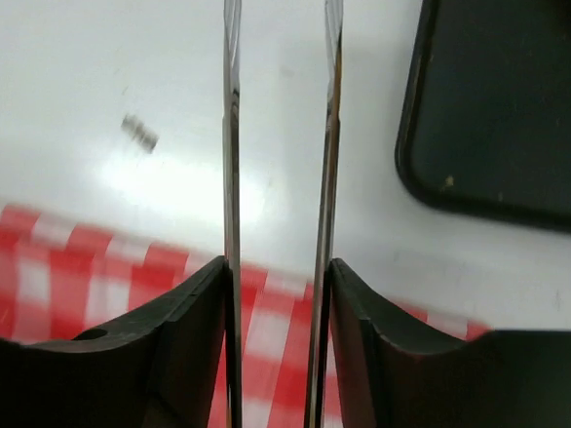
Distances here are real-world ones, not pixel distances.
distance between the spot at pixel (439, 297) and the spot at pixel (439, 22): 191 millimeters
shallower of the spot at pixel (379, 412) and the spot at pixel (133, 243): the spot at pixel (379, 412)
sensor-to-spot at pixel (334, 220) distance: 270 millimeters
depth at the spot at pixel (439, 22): 261 millimeters
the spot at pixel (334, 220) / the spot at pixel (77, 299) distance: 188 millimeters
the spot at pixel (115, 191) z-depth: 280 millimeters
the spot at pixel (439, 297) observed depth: 265 millimeters
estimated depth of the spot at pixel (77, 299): 267 millimeters
